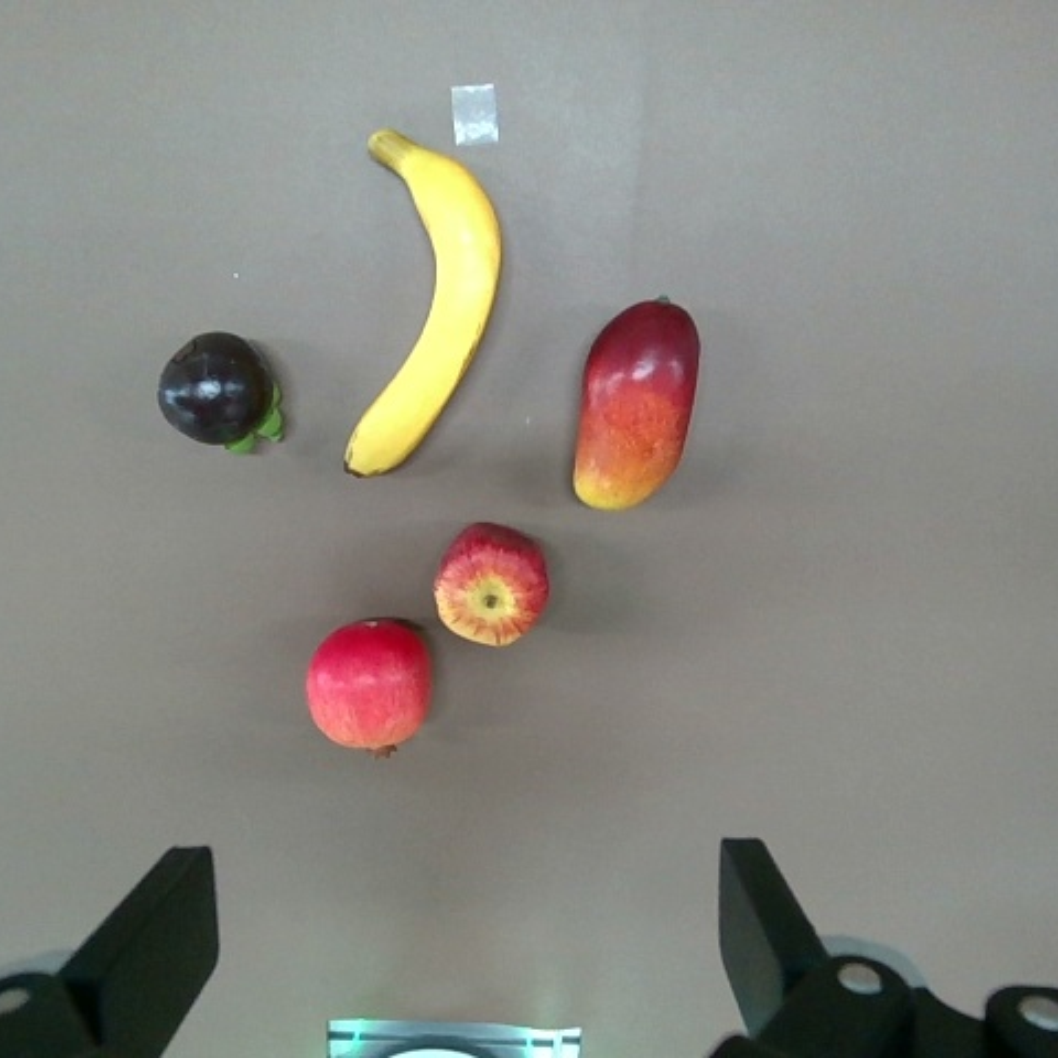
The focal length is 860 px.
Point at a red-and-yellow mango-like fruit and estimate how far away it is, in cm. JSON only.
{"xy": [640, 369], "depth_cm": 45.3}
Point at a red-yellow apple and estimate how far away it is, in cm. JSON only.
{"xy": [492, 578], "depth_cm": 48.2}
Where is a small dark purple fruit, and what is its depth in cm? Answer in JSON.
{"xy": [219, 395], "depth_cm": 46.3}
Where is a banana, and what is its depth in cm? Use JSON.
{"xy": [455, 208], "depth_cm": 45.2}
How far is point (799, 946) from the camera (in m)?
0.115
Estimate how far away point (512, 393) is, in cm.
51.3
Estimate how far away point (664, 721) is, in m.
0.581
